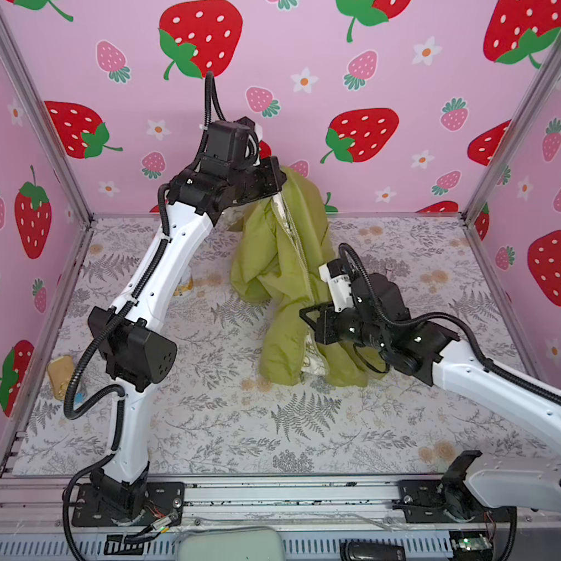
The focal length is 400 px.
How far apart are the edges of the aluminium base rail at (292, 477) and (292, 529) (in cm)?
8.4
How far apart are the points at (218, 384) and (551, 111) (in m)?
1.00
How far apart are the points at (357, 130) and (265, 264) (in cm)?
46.2
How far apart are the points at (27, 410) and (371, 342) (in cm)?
76.0
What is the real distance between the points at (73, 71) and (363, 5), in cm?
65.7
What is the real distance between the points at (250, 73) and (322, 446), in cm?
84.1
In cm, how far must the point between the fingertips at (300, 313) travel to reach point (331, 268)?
12.8
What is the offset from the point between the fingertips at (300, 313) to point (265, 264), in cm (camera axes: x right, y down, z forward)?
-6.9, -9.6, 8.5
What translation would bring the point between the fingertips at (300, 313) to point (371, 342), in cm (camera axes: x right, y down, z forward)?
9.9, 2.6, -14.7
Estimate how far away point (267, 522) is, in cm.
74.6
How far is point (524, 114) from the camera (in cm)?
99.1
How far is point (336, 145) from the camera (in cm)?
108.4
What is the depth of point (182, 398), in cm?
89.1
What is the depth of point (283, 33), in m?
0.87
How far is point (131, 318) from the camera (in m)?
0.52
